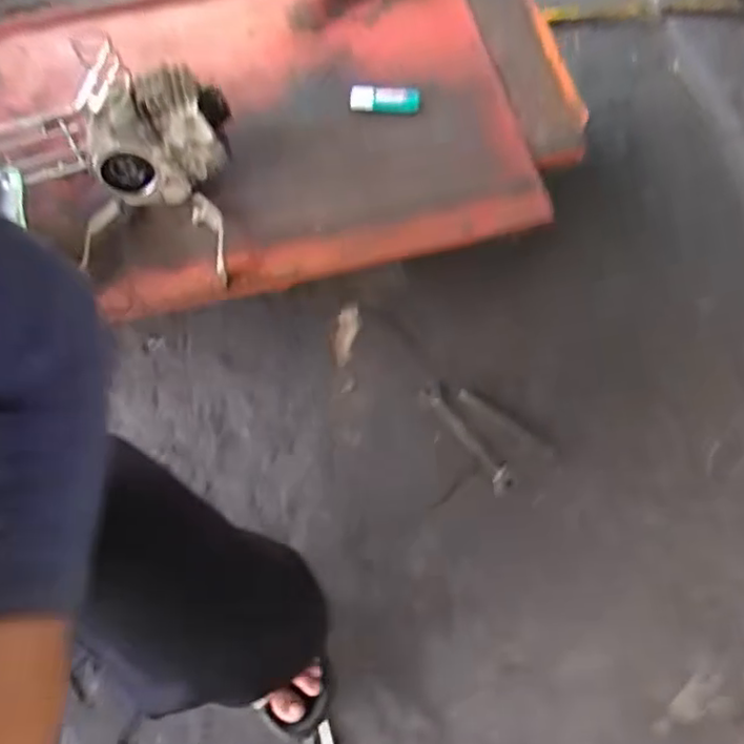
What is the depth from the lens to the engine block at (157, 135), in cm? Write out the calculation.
Edge pixels: (86, 149), (227, 149)
True span across the line of sight ≈ 19.9 cm
Span in pixels = 227 − 86 = 141 px
Focal length ≈ 670 px
Distance = focal length × true span ÷ span in pixels = 670 × 19.9 ÷ 141 = 94.6 cm
